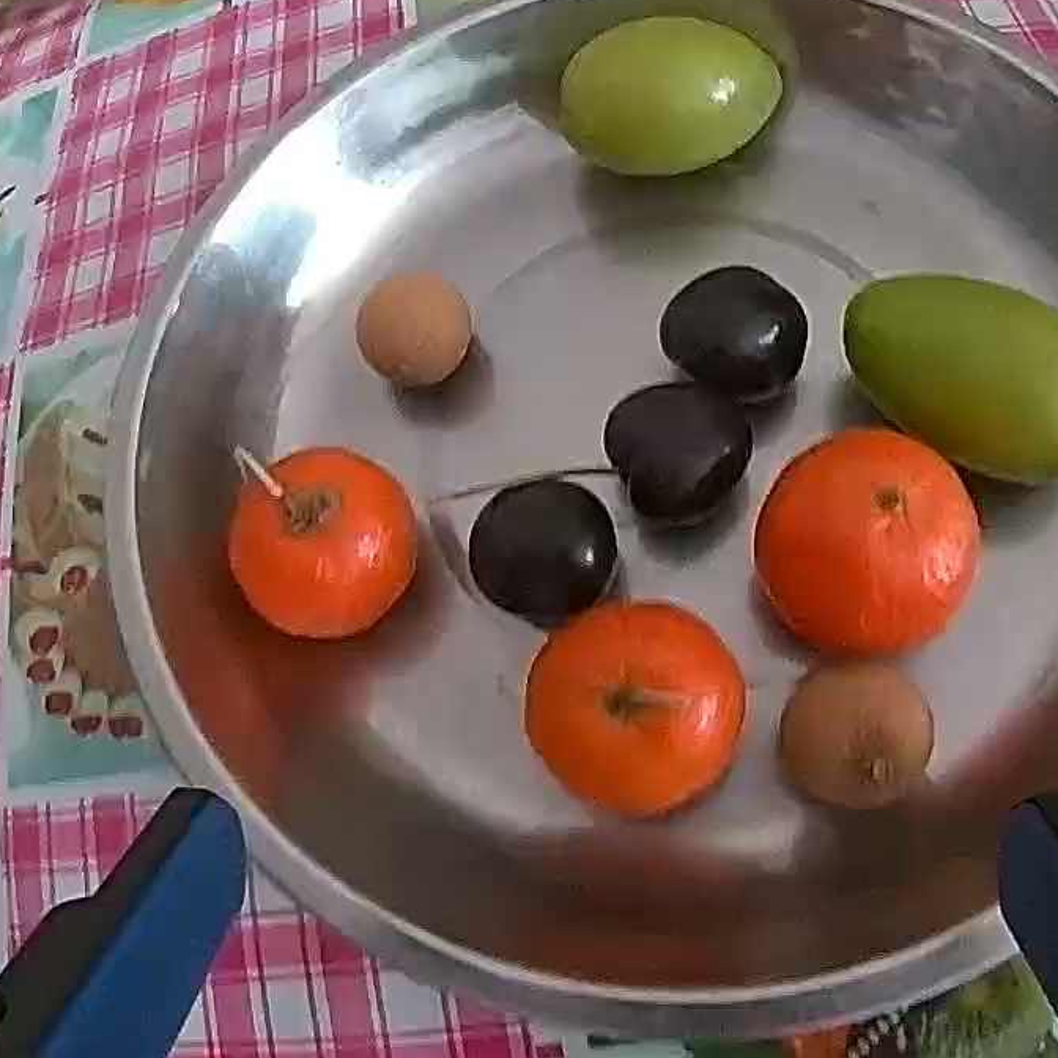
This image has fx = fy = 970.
**Viewing this photo upside down, on which side of the brown fruit at (857, 734) does the tan longan appear: left or right?**
right

**A person stands across from the camera looking straight at it. To that person, is the tan longan on the left or right side of the brown fruit at (857, 734)?**
right

**Suppose a fan blew on the round metal tray at (243, 270) from the side that faces away from the centre of the picture. Which way would it get pushed, right or left?**
right

